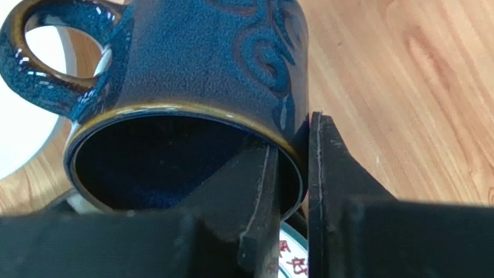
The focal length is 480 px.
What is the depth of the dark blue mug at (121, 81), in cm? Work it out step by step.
True size ≈ 7.4 cm
Opposite edges: (4, 81), (307, 81)
Size in the image = 307 - 4 = 303 px
Depth = focal length * true size / size in the image = 480 * 7.4 / 303 = 11.7 cm
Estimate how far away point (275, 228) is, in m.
0.09
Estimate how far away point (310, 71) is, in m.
0.33
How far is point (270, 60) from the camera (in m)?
0.12
